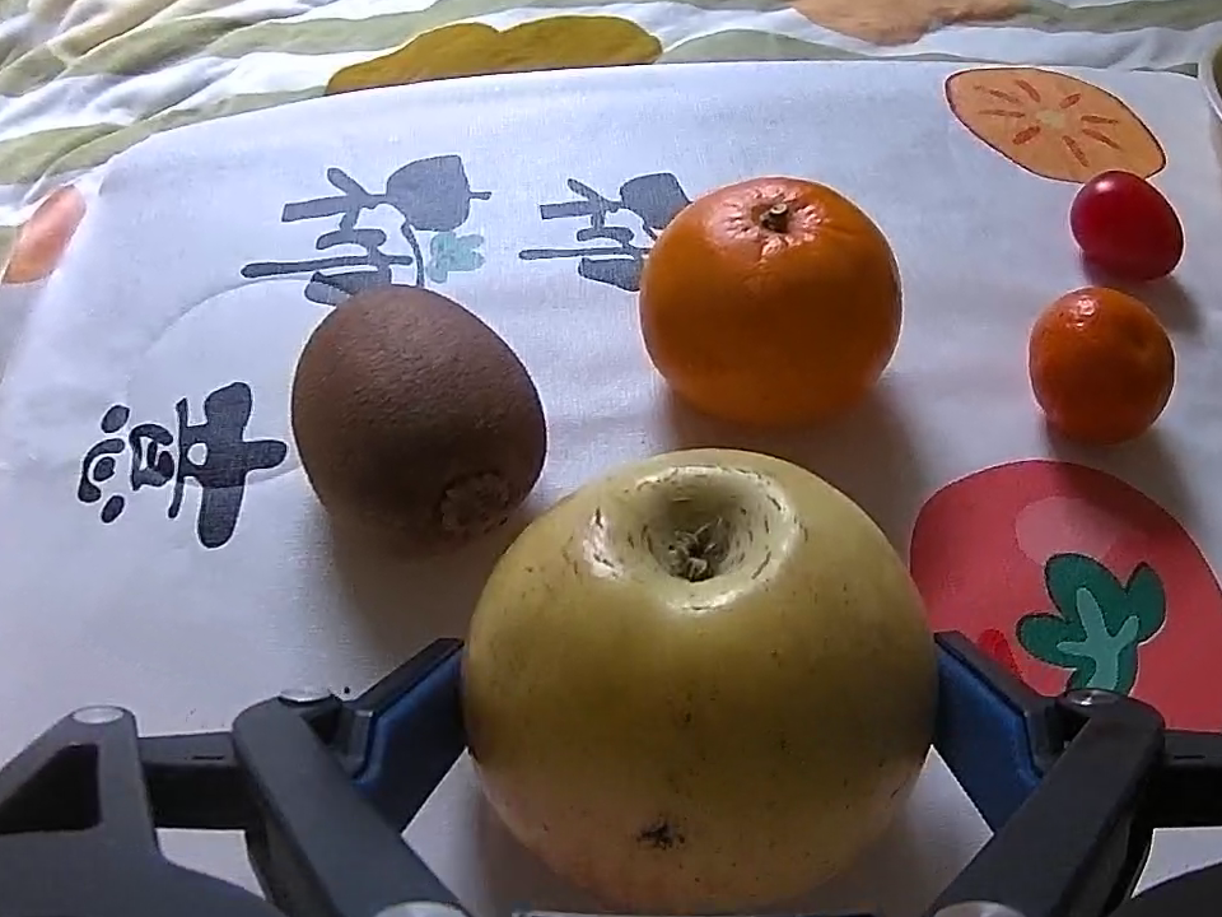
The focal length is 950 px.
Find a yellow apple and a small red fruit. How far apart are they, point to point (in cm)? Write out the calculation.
Yellow apple: at (698, 668), depth ≈ 10.7 cm
Small red fruit: at (1122, 219), depth ≈ 24.9 cm
Gap across the image ≈ 15.1 cm
Depth gap = 24.9 - 10.7 = 14.2 cm
Total distance = √(gap across the image² + depth gap²) = √(15.1² + 14.2²) = 20.7 cm
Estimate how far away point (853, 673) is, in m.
0.11
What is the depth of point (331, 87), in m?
0.66
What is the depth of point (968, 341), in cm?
23.9
